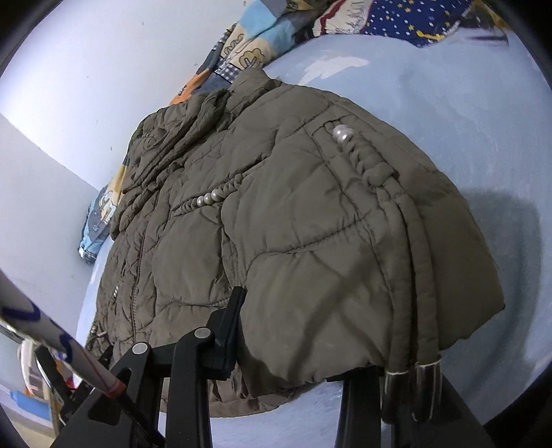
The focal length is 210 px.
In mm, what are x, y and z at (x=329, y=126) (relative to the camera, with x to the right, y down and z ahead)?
(35, -69, 115)

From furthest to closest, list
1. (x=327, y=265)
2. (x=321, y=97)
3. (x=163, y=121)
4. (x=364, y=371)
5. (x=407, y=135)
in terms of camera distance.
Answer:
(x=163, y=121) → (x=321, y=97) → (x=407, y=135) → (x=327, y=265) → (x=364, y=371)

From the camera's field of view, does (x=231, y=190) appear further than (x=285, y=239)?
Yes

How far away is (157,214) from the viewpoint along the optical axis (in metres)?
0.246

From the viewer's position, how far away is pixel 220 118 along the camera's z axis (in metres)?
0.277

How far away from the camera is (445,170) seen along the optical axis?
8.9 cm

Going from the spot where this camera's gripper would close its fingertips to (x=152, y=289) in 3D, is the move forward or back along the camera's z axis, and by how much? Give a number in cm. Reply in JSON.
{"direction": "forward", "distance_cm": 3.9}

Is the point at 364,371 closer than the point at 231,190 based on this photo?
Yes

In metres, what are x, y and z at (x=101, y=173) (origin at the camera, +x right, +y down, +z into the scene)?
(-1.176, -0.446, 1.055)

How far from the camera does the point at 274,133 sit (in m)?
0.158

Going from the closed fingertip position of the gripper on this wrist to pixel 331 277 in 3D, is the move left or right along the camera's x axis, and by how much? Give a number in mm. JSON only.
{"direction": "right", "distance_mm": 20}

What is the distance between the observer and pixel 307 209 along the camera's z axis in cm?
9.5

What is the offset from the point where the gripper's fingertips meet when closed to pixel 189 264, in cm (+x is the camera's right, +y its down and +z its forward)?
(-6.1, -1.8, 1.6)

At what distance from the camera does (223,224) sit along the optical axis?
150mm

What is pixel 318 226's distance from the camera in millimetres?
88

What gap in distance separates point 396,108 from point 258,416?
0.245 metres

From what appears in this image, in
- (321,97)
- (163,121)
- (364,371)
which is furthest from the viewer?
(163,121)

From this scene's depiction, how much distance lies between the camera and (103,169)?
1.041 m

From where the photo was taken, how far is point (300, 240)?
9.2 centimetres

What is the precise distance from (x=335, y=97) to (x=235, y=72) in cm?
58.6

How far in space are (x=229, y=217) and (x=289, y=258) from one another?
0.070 m

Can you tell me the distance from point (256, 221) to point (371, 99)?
164 mm

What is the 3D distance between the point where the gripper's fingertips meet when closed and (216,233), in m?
0.060

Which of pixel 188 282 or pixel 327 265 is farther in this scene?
pixel 188 282

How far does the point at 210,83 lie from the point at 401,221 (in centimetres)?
72.6

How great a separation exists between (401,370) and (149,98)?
1342 mm

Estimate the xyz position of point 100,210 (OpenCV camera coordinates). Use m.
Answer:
(-0.848, -0.139, 0.785)
